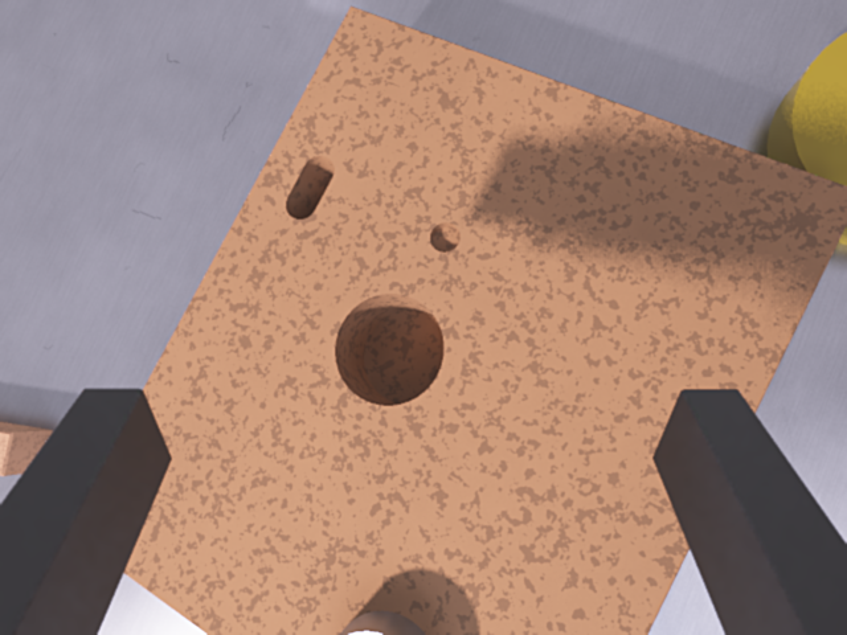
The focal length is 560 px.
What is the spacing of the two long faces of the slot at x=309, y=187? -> about 1.1 cm
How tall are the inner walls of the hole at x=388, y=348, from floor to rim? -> about 3.0 cm
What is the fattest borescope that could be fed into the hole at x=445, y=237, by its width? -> about 0.9 cm
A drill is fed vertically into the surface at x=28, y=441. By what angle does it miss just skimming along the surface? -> about 0°
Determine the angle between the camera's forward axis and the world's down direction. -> about 14°
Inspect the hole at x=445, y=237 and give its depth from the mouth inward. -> about 0.4 cm
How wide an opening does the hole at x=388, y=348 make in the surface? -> about 3.4 cm
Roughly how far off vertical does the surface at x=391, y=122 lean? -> about 90°
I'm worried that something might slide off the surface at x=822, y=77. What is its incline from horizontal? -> about 0°
